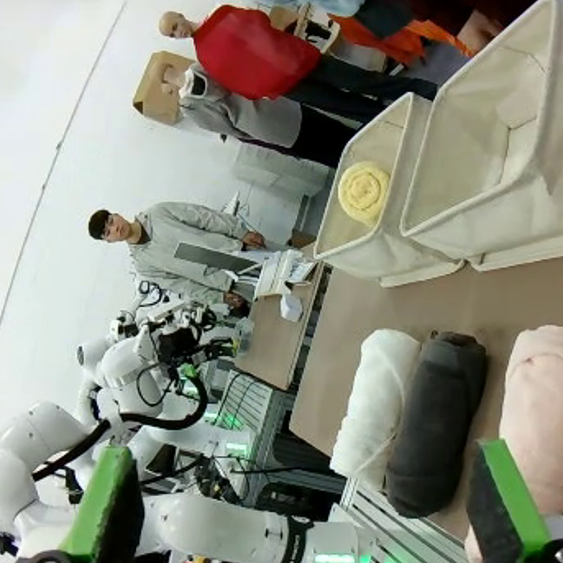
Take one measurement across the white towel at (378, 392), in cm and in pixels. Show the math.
Real size ~ 20.8 cm
Endpoints: (354, 479), (396, 331)
Apparent size = sqrt((396 - 354)**2 + (479 - 331)**2) = 154 px
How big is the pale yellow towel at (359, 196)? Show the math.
Real size ~ 8.0 cm
Endpoints: (354, 219), (369, 162)
Apparent size = sqrt((369 - 354)**2 + (219 - 162)**2) = 59 px
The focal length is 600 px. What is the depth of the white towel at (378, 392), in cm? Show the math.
Distance from the camera = focal length * real size / apparent size = 600 * 20.8 / 154 = 81.0 cm
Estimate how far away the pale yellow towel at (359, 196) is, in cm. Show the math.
Distance from the camera = focal length * real size / apparent size = 600 * 8.0 / 59 = 81.4 cm
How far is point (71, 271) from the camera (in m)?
4.369
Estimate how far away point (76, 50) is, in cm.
431.6
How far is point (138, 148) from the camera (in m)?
4.519
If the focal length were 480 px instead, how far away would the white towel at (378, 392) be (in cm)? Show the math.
Distance from the camera = focal length * real size / apparent size = 480 * 20.8 / 154 = 64.8 cm
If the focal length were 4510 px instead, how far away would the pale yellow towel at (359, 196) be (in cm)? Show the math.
Distance from the camera = focal length * real size / apparent size = 4510 * 8.0 / 59 = 611.5 cm
